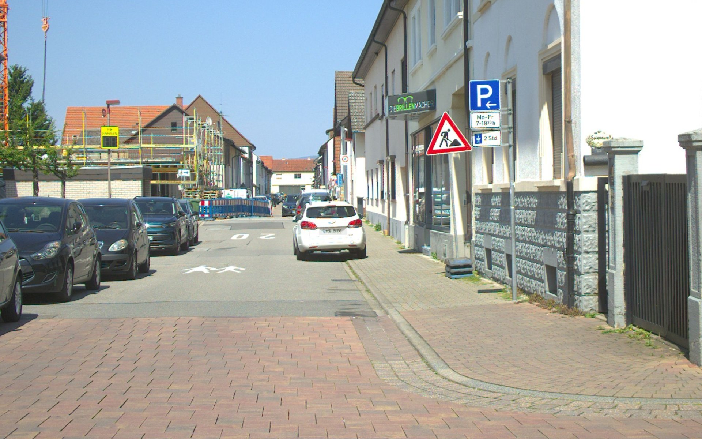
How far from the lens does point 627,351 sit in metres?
11.5

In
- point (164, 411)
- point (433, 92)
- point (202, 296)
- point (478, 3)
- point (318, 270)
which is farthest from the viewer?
point (433, 92)

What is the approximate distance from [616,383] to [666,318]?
233 cm

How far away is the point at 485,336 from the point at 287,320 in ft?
11.9

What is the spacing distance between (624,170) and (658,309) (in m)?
1.53

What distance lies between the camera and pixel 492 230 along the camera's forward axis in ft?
71.5

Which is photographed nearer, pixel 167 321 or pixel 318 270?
pixel 167 321

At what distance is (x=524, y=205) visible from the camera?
60.5 feet

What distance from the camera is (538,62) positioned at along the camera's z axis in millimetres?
17403

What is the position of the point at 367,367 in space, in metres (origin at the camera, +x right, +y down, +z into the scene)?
(0.17, 1.40, 11.54)

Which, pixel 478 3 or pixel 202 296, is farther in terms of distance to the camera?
pixel 478 3

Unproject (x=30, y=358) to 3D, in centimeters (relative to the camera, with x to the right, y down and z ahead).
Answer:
(-314, 141, 1236)

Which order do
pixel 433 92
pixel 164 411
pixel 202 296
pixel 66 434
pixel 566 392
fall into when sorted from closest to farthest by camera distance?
pixel 66 434 → pixel 164 411 → pixel 566 392 → pixel 202 296 → pixel 433 92

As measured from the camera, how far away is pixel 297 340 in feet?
45.4

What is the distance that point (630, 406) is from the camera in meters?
8.95

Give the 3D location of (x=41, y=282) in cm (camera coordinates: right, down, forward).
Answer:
(-456, 100, 1855)

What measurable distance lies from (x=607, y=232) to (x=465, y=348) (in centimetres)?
262

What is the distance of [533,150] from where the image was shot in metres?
17.9

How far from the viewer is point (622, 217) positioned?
12.9m

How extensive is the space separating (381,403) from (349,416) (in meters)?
0.75

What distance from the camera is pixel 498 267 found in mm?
21463

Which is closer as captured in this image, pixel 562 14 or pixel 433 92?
pixel 562 14

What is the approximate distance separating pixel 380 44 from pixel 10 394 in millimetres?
38895
